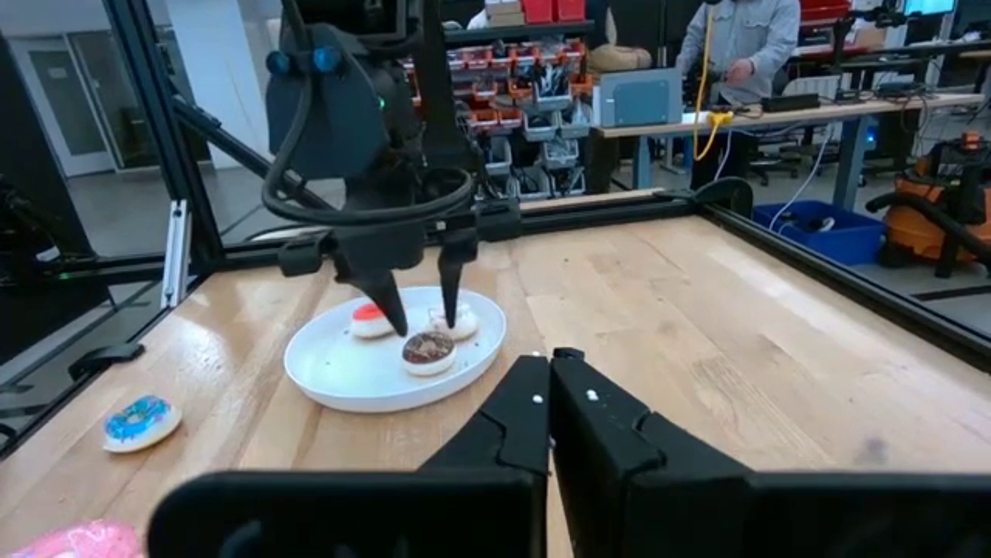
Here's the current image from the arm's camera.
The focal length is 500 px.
Give the distance from the end effector fingertips to the blue donut.
(1) 39.1 cm
(2) 72.3 cm
=> (1)
Is the gripper to the left of the white plate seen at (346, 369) in the image?
(1) No
(2) Yes
=> (1)
Tool tip moves 50 cm along its heading. Still short of the white plate afterwards?
(1) Yes
(2) No
=> (2)
Using the camera on the wrist, should the hand be nudged up or down to point right at the white plate?
(1) down
(2) up
=> (1)
